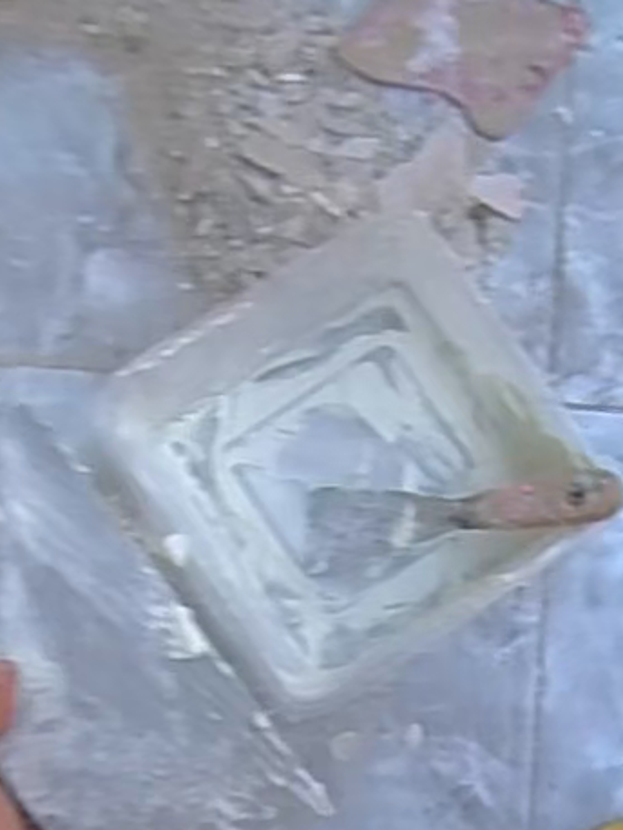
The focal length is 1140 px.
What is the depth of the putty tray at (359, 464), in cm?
59.1
